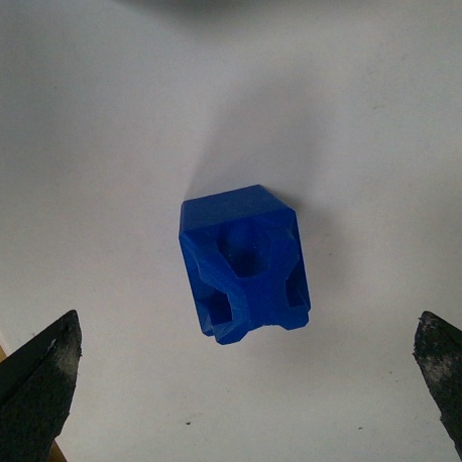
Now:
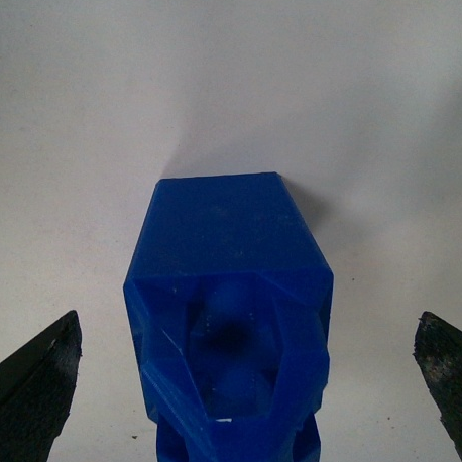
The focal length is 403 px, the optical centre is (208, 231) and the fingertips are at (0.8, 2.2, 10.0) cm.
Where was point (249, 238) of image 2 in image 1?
[245, 208]
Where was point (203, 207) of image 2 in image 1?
[215, 205]
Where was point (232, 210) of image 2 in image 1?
[233, 201]
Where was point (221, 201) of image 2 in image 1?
[226, 200]
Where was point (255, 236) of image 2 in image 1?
[249, 207]
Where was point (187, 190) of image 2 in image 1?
[202, 201]
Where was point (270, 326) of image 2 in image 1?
[264, 243]
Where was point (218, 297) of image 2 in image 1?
[233, 235]
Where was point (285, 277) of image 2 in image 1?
[268, 217]
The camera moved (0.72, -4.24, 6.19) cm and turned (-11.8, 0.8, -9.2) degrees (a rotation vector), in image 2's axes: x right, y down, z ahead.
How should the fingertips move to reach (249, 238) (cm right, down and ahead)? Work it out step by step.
Match in image 1: (245, 208)
Lens distortion: small
Corrected for the turn = (245, 208) rotated by (11.8, -0.8, 9.2) degrees = (251, 129)
Shift in y = 129 - 238 = -109 px
Pixels from centre = 129 - 231 = -102 px
Depth = (focal length * move down - pixels from centre * move ahead) / shift = (403 * (-4.24) - (-102) * 6.19) / (-109) = (-1708.72 - (-631.38)) / (-109) = -1077.34 / (-109) = 9.9 cm
Right of the camera = (x - centre x) * depth / focal length = (249 - 208) * 9.9 / 403 = 1.0 cm
Down from the camera = (y - centre y) * depth / focal length = (238 - 231) * 9.9 / 403 = 0.2 cm
From the fingertips = (right, down, depth) - fingertips = (1.0, 0.2, 9.9) - (0.8, 2.2, 10.0) = (0.2, -2.0, -0.1) cm
Between the fingers? no
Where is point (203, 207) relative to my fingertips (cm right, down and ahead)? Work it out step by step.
Match in image 1: (215, 205)
Lens distortion: small
Corrected for the turn = (215, 205) rotated by (11.8, -0.8, 9.2) degrees = (221, 121)
Shift in y = 121 - 207 = -86 px
Pixels from centre = 121 - 231 = -110 px
Depth = (focal length * move down - pixels from centre * move ahead) / shift = (403 * (-4.24) - (-110) * 6.19) / (-86) = (-1708.72 - (-680.9)) / (-86) = -1027.82 / (-86) = 12.0 cm
Right of the camera = (x - centre x) * depth / focal length = (203 - 208) * 12.0 / 403 = -0.1 cm
Down from the camera = (y - centre y) * depth / focal length = (207 - 231) * 12.0 / 403 = -0.7 cm
From the fingertips = (right, down, depth) - fingertips = (-0.1, -0.7, 12.0) - (0.8, 2.2, 10.0) = (-0.9, -2.9, 2.0) cm
Between the fingers? no
